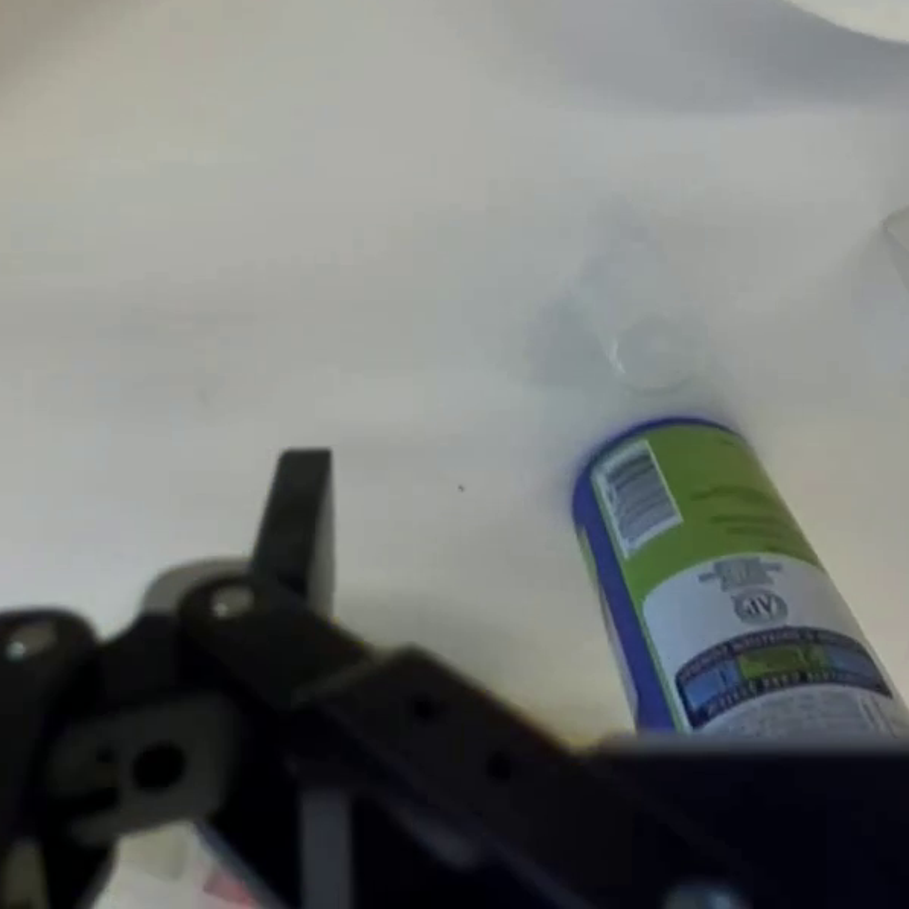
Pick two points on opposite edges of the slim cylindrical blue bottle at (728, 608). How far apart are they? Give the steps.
Actual span ~ 4.9 cm
Edge pixels: (619, 672), (817, 557)
Span in pixels = sqrt((817 - 619)**2 + (672 - 557)**2) = 229 px
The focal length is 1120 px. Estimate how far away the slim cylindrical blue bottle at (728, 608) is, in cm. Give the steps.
Distance from the camera = focal length * actual span / span in pixels = 1120 * 4.9 / 229 = 24.0 cm
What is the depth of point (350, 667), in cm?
9.7
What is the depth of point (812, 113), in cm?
25.0
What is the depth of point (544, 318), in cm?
27.0
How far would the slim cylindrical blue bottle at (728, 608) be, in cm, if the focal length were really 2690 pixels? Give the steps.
Distance from the camera = focal length * actual span / span in pixels = 2690 * 4.9 / 229 = 57.6 cm
